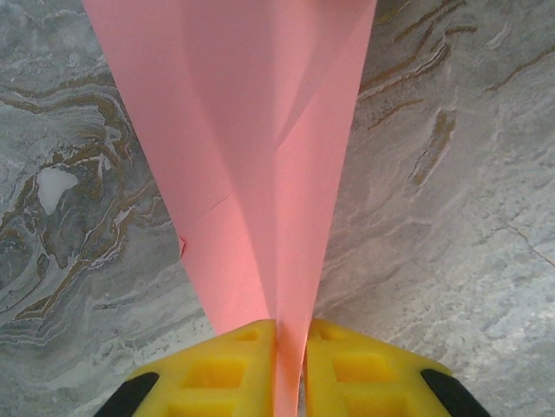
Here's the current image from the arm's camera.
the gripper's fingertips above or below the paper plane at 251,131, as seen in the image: Below.
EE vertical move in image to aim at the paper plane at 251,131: Up.
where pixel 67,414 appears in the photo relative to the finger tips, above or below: Below.
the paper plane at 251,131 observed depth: 116 mm.
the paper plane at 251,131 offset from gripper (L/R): Left 12 mm.
